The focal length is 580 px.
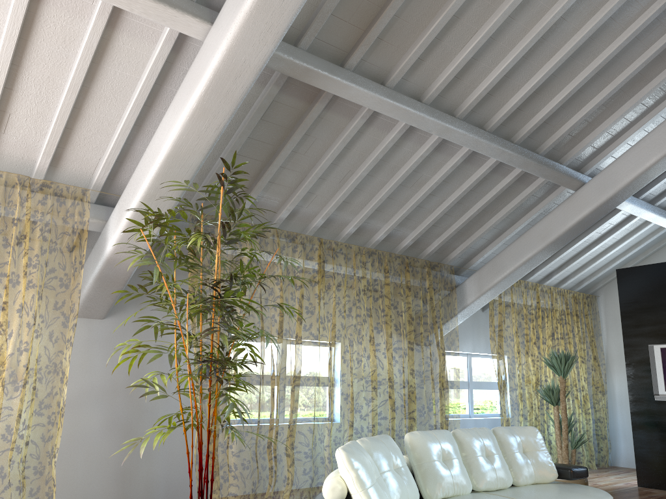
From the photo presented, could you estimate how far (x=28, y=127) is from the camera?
412 cm

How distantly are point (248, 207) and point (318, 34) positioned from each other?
1814 mm

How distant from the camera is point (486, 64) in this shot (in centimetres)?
479

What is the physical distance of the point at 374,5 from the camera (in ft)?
13.3

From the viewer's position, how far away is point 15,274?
32.8 ft

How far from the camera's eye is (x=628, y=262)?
8.81 meters

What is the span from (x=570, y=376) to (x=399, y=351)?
19.2ft

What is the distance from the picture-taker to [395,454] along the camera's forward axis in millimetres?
3506

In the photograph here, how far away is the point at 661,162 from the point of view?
18.5ft

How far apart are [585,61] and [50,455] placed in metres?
9.01

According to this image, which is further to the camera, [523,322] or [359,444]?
[523,322]

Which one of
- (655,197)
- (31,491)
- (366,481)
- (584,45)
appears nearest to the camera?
(366,481)

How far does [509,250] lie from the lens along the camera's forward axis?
6.78 metres

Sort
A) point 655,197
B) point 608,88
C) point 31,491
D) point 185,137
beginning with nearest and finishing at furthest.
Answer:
point 185,137 < point 608,88 < point 655,197 < point 31,491

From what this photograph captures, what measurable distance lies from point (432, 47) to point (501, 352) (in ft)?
45.5

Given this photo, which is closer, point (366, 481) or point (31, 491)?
point (366, 481)

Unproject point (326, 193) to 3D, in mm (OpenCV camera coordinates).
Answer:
(-60, -546, 5594)

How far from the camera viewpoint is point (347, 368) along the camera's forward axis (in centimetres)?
1052

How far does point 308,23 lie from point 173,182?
1472mm

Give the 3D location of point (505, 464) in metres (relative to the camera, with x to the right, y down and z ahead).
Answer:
(1.23, 1.55, 4.14)

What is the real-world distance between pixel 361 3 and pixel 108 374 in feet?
12.6

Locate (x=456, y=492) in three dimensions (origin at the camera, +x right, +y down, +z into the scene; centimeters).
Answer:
(80, 157, 371)

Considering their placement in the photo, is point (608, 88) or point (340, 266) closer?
point (608, 88)
